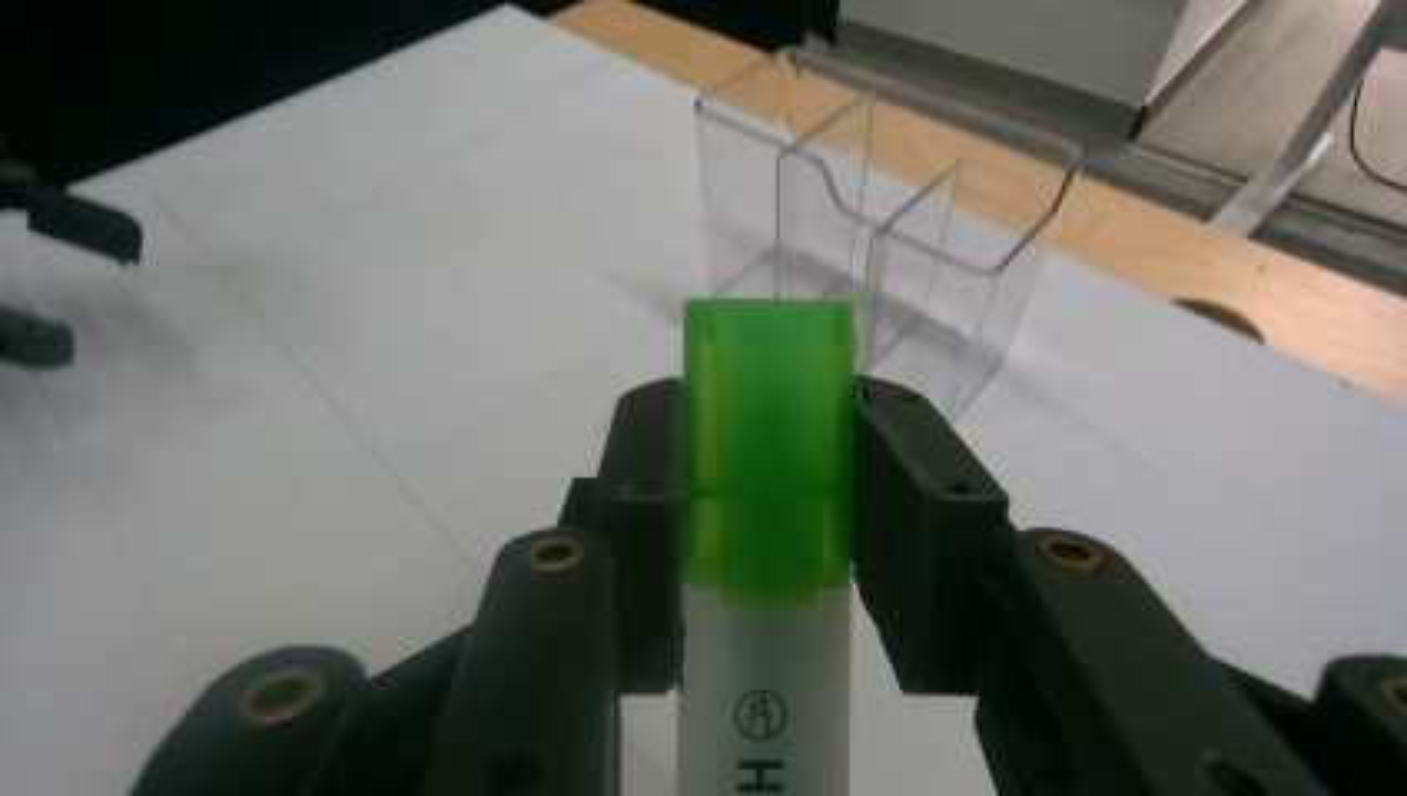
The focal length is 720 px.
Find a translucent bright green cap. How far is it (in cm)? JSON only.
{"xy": [768, 349], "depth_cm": 8.9}
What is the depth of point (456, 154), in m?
0.444
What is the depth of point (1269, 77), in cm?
167.5
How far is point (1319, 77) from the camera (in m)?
1.665
